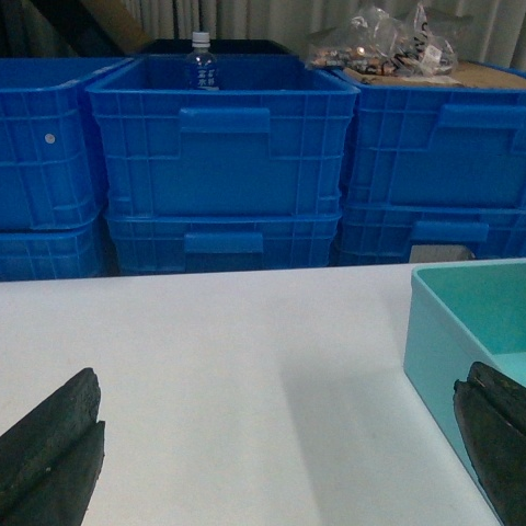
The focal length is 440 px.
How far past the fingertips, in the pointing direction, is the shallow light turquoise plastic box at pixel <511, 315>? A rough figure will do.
The shallow light turquoise plastic box at pixel <511, 315> is 25cm ahead.
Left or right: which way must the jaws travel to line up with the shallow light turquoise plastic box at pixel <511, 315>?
Right.
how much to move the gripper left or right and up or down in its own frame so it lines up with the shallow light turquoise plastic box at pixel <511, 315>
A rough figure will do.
Aligning the claw with the shallow light turquoise plastic box at pixel <511, 315> in the gripper's own frame takes 23cm to the right and 16cm down.
